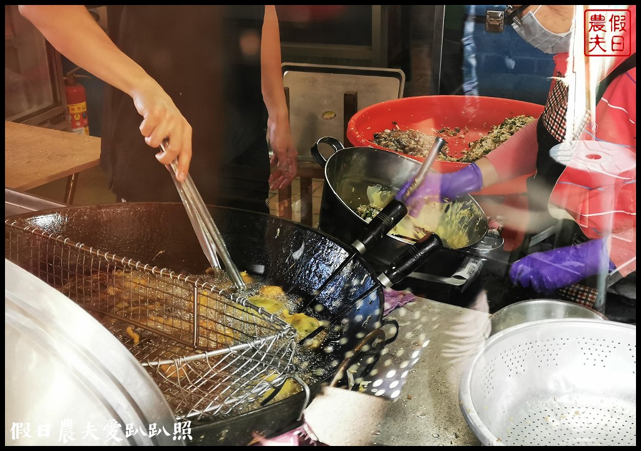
Along the viewing direction, how far away is the wire mesh strainer basket located at (168, 324)?
1.38 m
the large black wok located at (251, 254) further than 4 m from cam
(yes/no)
no
What is the distance between the camera and the metal frying strainer located at (554, 385)?
1.37 m
Give the depth of the stainless steel pot located at (353, 194) relative to the camera.
1.50 m
Is pixel (251, 253) farther from the camera than pixel (370, 10), or is it the other way around?
pixel (251, 253)
How distant is the wire mesh strainer basket located at (168, 324) from the stainless steel pot located at (353, 194)?
0.42 m
Compute the norm of the vector from the metal frying strainer located at (554, 385) to the large black wok located at (251, 254).
0.63 m
From this vantage point, how far off is pixel (512, 119)?
1.39 m
